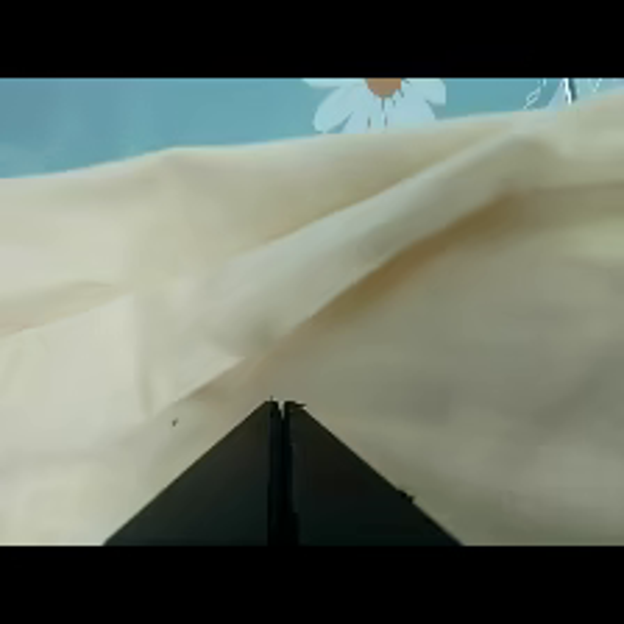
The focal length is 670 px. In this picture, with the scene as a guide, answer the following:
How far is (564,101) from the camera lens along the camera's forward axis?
47.6 centimetres
